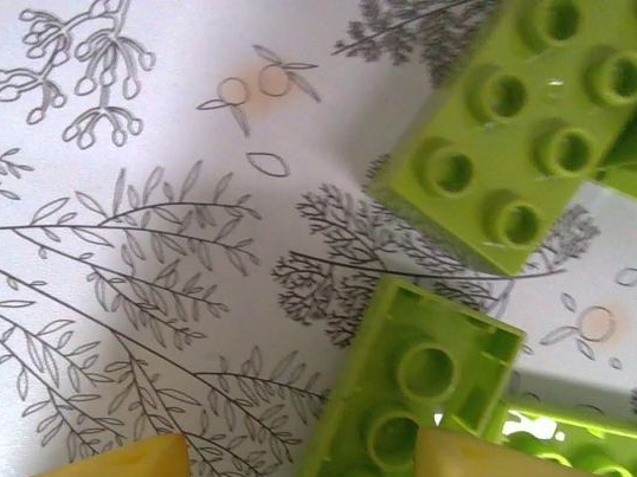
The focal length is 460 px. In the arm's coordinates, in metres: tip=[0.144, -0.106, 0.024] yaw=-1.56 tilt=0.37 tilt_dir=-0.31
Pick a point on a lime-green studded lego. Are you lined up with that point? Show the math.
Lime-green studded lego: at (426, 355)
Going straight down, the gripper lands at: (293, 425)
Offset right in the image ≈ 0.029 m
Offset up in the image ≈ 0.017 m
Image right, in the arm's axes = (cos(yaw), sin(yaw)) = (cos(-1.56), sin(-1.56)) = (0.011, -1.000)
Image up, in the arm's axes = (-sin(yaw), cos(yaw)) = (1.000, 0.011)
Move = offset right × image right + offset up × image up = 0.029 × (0.011, -1.000) + 0.017 × (1.000, 0.011) = (0.017, -0.029) m
Target = tip + move = (0.144, -0.106) + (0.017, -0.029) = (0.161, -0.135) m
Length of the move = √(0.017² + (-0.029)²) = 0.034 m
Lined up (within 0.02 m)? 0.034 ≥ 0.02, so no
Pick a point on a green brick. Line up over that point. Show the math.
Green brick: at (592, 443)
Going straight down, the gripper lands at: (293, 425)
Offset right in the image ≈ 0.072 m
Offset up in the image ≈ -0.008 m
Image right, in the arm's axes = (cos(yaw), sin(yaw)) = (cos(-1.56), sin(-1.56)) = (0.011, -1.000)
Image up, in the arm's axes = (-sin(yaw), cos(yaw)) = (1.000, 0.011)
Move = offset right × image right + offset up × image up = 0.072 × (0.011, -1.000) + (-0.008) × (1.000, 0.011) = (-0.007, -0.072) m
Target = tip + move = (0.144, -0.106) + (-0.007, -0.072) = (0.137, -0.178) m
Length of the move = √((-0.007)² + (-0.072)²) = 0.072 m
Lined up before the move (within 0.02 m)? 0.072 ≥ 0.02, so no
